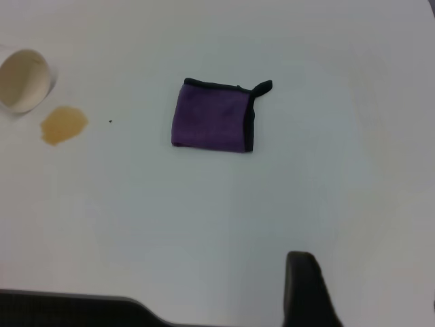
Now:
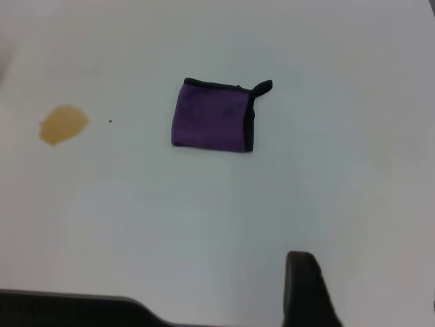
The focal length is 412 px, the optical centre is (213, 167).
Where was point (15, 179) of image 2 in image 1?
[15, 180]
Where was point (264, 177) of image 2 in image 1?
[264, 177]
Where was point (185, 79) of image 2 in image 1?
[185, 79]
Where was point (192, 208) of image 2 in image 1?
[192, 208]
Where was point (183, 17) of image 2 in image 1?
[183, 18]
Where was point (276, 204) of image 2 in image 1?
[277, 204]
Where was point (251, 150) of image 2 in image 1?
[251, 150]
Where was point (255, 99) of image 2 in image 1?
[255, 99]
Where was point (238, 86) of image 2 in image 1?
[238, 86]
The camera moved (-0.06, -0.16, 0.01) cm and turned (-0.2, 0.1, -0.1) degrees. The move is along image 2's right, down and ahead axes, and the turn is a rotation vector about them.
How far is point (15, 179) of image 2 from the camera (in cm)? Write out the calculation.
In image 1: (15, 180)
Lens distortion: small
Corrected for the turn = (15, 180) rotated by (0.2, -0.1, 0.1) degrees = (14, 178)
Shift in x = 14 - 15 = -1 px, too small to triangulate
Depth ~ 54.6 cm
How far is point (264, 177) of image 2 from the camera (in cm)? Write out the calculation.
In image 1: (264, 177)
Lens distortion: small
Corrected for the turn = (264, 177) rotated by (0.2, -0.1, 0.1) degrees = (263, 176)
Shift in x = 263 - 264 = -1 px, too small to triangulate
Depth ~ 54.9 cm
